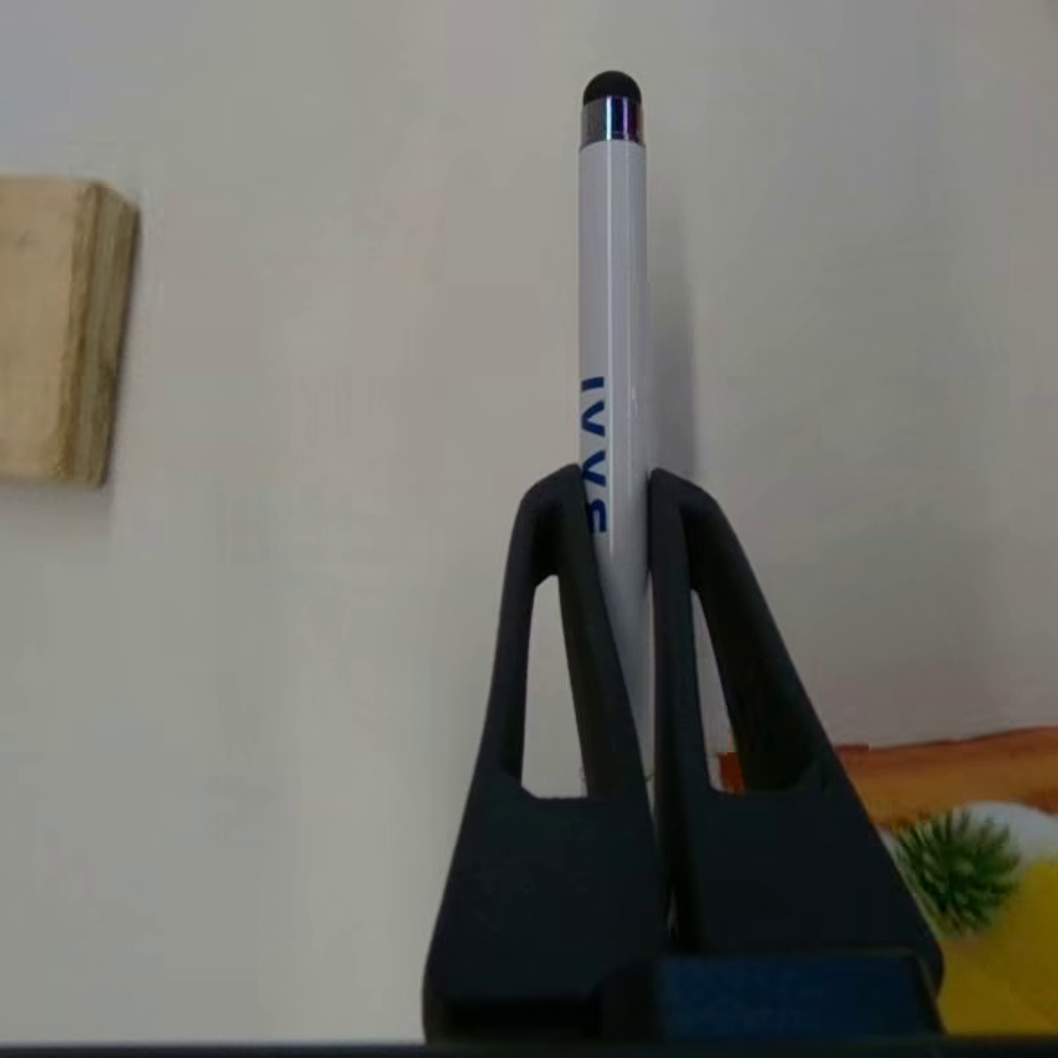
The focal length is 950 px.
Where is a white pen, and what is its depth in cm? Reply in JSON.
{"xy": [614, 296], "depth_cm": 12.0}
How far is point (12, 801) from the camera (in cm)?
19.5
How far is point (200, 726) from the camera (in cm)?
19.1
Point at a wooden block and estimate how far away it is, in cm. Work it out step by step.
Pixel: (46, 229)
Opposite edges: (15, 476), (51, 178)
Size in the image = sqrt((51 - 15)^2 + (476 - 178)^2) = 300 px
Actual size ≈ 5.8 cm
Distance = focal length * actual size / size in the image = 950 * 5.8 / 300 = 18.4 cm
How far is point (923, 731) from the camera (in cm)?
17.3
